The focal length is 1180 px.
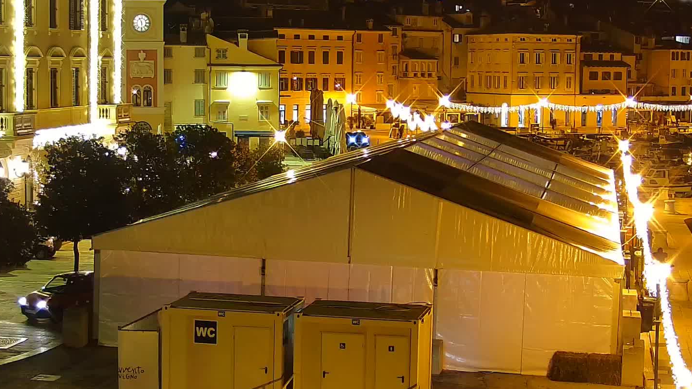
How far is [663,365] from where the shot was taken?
18.7m

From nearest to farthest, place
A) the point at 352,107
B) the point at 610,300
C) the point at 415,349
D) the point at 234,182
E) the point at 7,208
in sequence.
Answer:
the point at 415,349 < the point at 610,300 < the point at 7,208 < the point at 234,182 < the point at 352,107

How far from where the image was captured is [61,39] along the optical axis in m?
40.2

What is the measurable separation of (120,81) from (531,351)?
29972 mm

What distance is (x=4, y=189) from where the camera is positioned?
23.0 metres

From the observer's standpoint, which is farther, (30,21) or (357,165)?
(30,21)

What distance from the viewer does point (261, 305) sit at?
15.6 m

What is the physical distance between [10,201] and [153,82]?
124 feet

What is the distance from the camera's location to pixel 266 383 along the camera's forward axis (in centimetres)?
1518

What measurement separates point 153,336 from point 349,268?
13.7ft

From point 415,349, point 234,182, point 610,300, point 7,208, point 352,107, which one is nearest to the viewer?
point 415,349

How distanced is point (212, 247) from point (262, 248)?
32.0 inches

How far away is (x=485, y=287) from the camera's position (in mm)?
18283

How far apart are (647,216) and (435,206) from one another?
13.1 meters

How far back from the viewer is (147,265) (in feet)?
63.1

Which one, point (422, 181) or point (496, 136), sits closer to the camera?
point (422, 181)

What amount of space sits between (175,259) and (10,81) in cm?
1991

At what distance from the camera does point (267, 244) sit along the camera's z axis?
18814 mm

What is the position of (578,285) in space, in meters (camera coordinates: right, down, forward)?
(3.54, 1.38, 17.99)

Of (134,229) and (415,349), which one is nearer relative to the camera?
(415,349)

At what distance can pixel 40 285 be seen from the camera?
27.9 m

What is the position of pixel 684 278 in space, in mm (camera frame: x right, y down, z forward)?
(8832, 2186, 30902)

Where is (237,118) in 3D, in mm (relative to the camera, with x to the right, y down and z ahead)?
(-6319, -4407, 68749)
